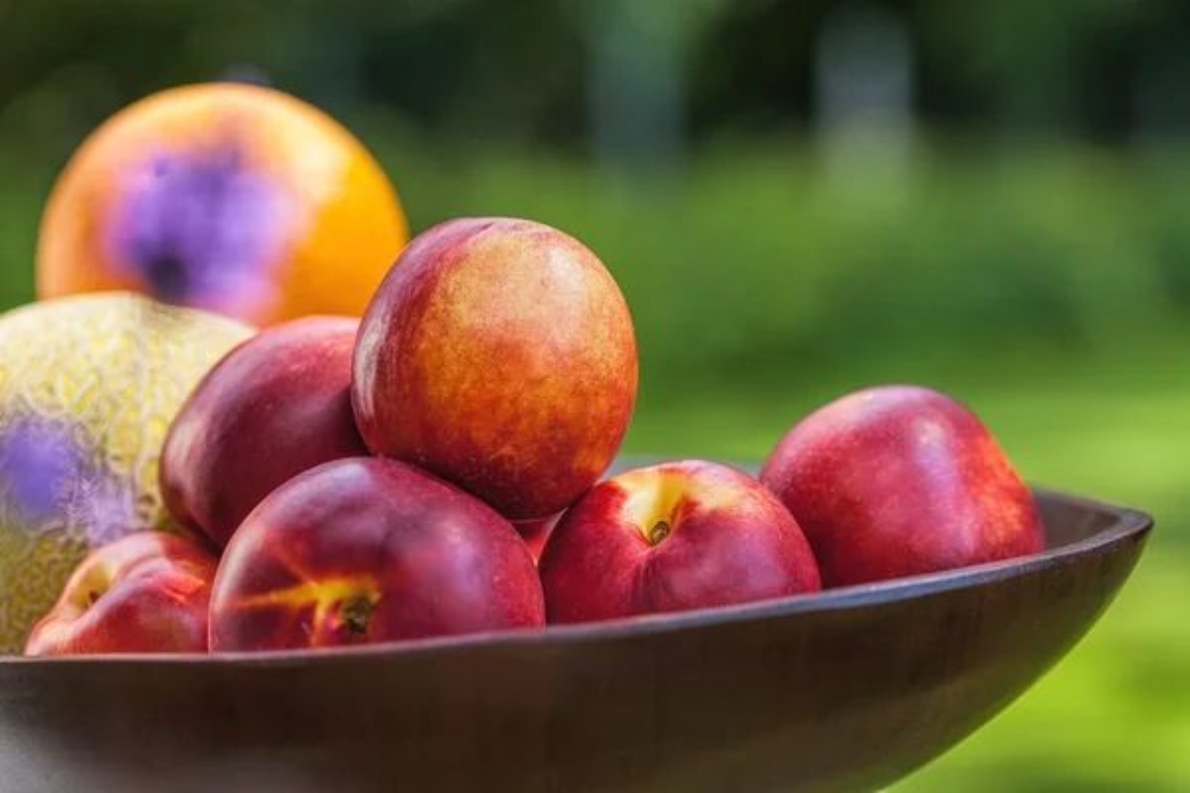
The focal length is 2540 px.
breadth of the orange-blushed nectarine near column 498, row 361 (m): 0.060
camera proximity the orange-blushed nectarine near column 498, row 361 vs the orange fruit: orange-blushed nectarine
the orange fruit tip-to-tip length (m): 0.101
